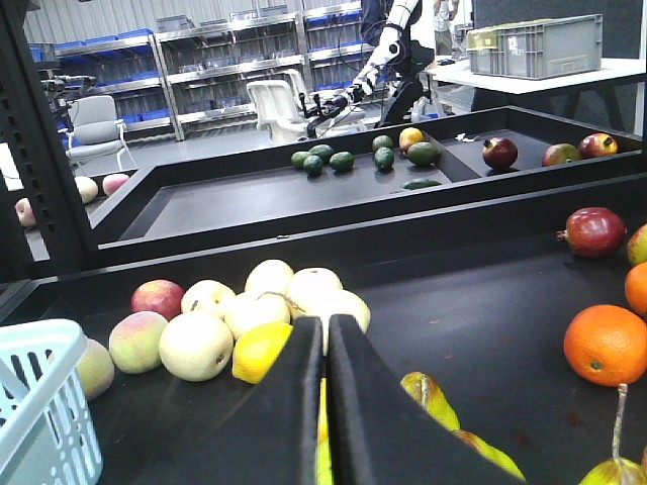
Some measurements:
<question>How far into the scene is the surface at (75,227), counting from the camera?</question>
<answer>approximately 865 mm</answer>
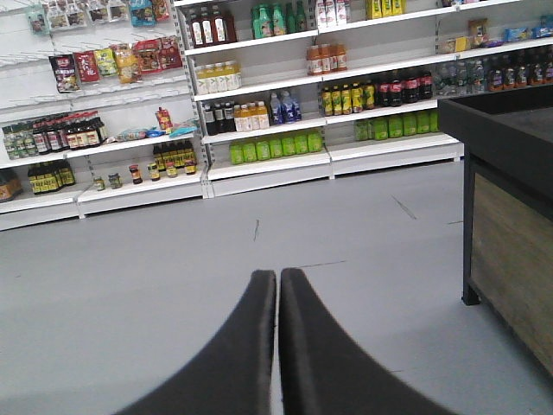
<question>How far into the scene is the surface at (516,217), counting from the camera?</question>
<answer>approximately 1163 mm</answer>
